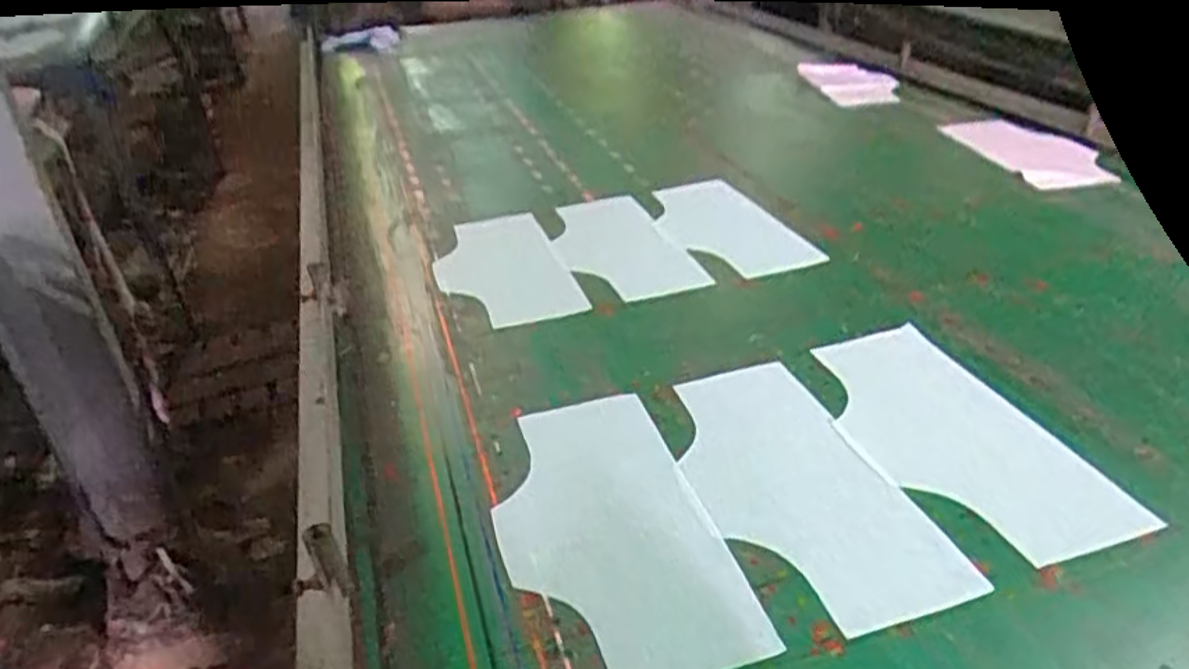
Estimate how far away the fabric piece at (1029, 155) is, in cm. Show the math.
Edges: (939, 131), (1120, 182)
Physical span: about 32.3 cm
Apparent span = sqrt((1120 - 939)^2 + (182 - 131)^2) = 188 px
Focal length: about 830 px
Distance from the camera = focal length * physical span / apparent span = 830 * 32.3 / 188 = 142.6 cm
